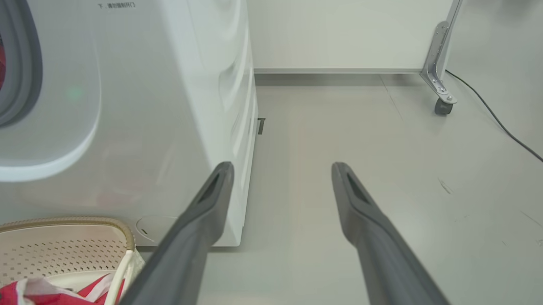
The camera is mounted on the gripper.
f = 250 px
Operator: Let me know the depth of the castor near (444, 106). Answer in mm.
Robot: The castor near (444, 106) sits about 736 mm away.
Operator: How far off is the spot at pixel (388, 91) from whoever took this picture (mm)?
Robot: 897 mm, roughly.
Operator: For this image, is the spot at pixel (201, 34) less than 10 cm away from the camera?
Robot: No
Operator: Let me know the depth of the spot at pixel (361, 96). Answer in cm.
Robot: Looks like 88.4 cm.
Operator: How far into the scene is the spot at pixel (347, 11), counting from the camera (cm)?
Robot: Close to 73.0 cm.
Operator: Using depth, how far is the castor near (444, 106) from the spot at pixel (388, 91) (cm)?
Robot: Straight line: 20.4 cm.
